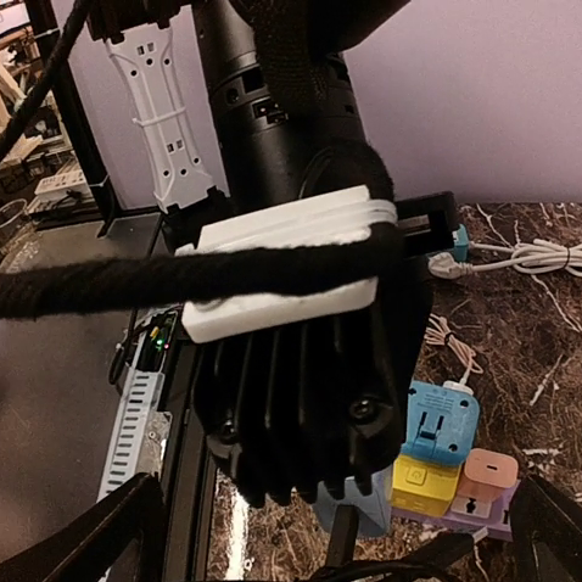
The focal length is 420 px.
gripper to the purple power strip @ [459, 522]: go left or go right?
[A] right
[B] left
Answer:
A
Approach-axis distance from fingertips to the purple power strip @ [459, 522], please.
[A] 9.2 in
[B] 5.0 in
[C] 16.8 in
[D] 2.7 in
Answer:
B
